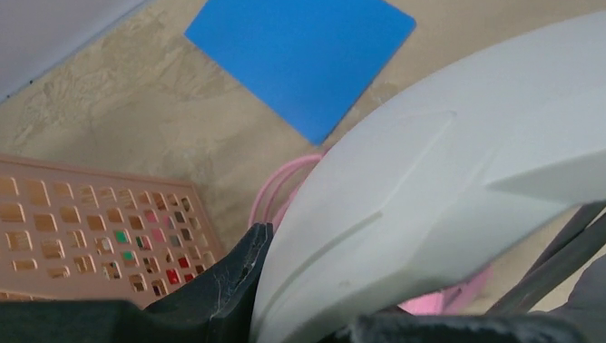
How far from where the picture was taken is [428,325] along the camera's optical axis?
33mm

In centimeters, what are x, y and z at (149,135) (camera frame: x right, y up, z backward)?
(-19.7, 4.6, -50.3)

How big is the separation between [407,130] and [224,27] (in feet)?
1.423

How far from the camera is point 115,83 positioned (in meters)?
0.539

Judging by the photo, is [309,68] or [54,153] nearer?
[309,68]

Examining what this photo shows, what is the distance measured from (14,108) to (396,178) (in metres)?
0.742

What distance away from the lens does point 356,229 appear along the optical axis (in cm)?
6.4

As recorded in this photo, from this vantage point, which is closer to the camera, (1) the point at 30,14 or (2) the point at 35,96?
(1) the point at 30,14

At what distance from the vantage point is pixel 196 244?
408 millimetres

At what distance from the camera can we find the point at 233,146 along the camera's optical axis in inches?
17.69

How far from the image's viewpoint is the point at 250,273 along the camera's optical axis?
9.3cm

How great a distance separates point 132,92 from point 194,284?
501mm

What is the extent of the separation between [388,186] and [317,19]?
393 millimetres

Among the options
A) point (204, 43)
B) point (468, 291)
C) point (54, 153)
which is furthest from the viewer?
point (54, 153)

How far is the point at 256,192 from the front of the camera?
43.1cm

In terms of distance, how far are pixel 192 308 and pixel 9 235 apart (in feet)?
0.802

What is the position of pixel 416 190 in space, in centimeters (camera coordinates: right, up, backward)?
(1.8, -0.3, -6.0)

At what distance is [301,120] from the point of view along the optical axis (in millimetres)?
415

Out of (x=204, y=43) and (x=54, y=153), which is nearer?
(x=204, y=43)

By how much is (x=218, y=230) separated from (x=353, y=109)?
202 mm

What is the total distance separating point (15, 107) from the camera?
62.4cm

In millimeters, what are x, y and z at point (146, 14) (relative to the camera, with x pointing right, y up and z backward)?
(-215, 216, -532)

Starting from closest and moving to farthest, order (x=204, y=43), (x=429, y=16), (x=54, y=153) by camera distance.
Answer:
1. (x=429, y=16)
2. (x=204, y=43)
3. (x=54, y=153)
